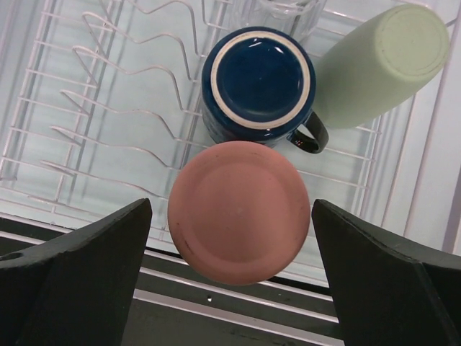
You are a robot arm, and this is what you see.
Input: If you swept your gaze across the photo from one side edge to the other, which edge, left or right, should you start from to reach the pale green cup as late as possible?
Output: Left
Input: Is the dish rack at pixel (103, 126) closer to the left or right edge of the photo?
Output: Left
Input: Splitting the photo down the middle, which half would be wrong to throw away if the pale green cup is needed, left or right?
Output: Right
